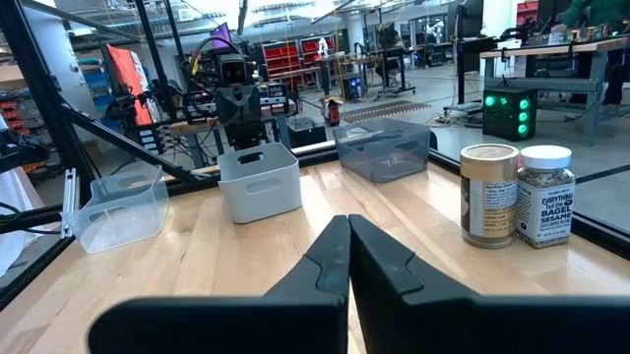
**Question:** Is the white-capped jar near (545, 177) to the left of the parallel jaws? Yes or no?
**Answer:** No

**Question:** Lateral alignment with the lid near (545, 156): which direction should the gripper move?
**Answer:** Right

